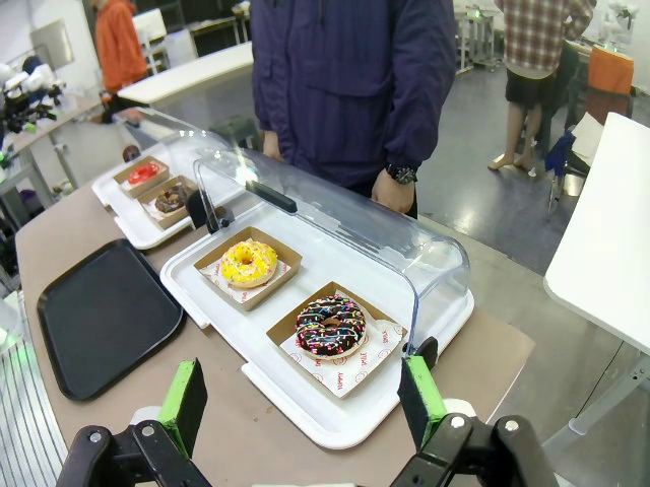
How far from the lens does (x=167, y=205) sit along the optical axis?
2.495 feet

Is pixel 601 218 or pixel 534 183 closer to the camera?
pixel 601 218

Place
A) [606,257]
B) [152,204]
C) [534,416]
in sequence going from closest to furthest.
[606,257]
[152,204]
[534,416]

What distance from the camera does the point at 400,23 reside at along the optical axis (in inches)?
22.28

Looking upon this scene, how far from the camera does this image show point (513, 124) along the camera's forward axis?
2.146m

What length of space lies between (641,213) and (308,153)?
0.827m

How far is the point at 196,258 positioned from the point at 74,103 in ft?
6.723

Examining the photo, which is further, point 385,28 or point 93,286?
point 93,286

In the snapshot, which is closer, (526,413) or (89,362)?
(89,362)

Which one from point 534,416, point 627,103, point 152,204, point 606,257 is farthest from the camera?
point 627,103

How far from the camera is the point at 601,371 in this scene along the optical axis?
115.5cm

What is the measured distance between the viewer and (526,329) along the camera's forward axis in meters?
1.413

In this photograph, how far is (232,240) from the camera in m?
0.644

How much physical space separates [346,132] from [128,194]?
1.939 feet

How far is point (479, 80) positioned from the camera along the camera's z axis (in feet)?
12.761

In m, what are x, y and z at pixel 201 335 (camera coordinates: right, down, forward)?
(-0.190, 0.129, 0.531)

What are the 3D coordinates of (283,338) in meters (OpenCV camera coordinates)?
(-0.058, 0.121, 0.496)

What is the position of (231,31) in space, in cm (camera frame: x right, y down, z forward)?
(-132.9, -308.9, 440.6)

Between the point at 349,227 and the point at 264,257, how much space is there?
8.86 inches

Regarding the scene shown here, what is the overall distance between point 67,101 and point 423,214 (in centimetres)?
247.6

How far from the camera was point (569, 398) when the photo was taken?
3.683 feet

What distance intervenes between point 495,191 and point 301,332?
212.3 centimetres

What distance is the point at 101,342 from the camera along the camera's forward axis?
20.90 inches
